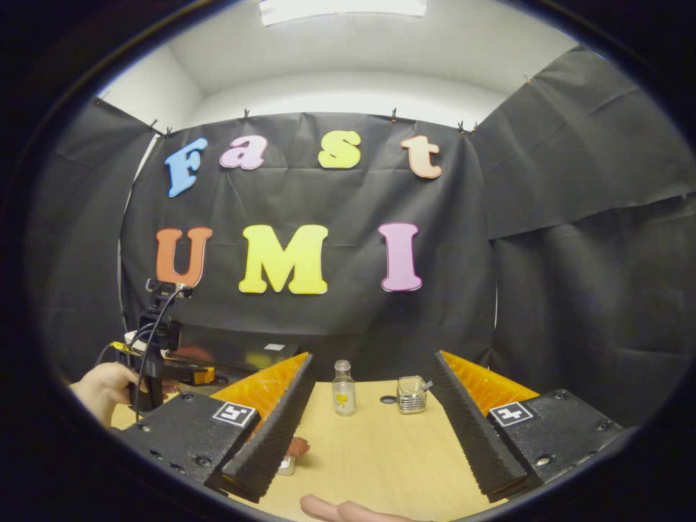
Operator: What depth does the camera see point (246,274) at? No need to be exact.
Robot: ~34 inches.
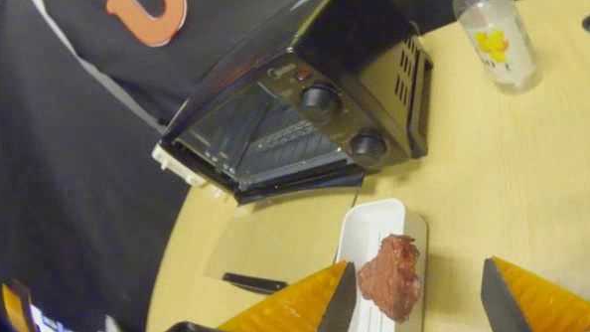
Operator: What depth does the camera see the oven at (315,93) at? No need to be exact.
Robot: ~10 inches.
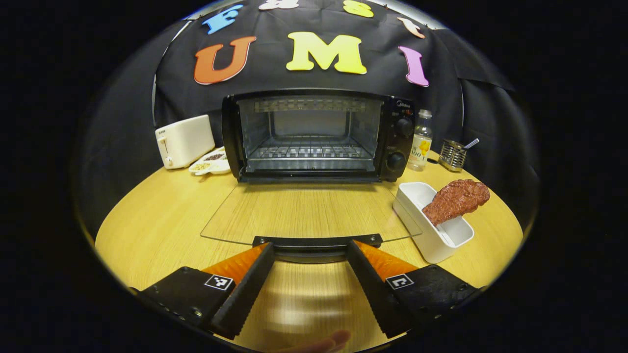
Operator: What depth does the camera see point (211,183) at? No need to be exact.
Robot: ~12 inches.
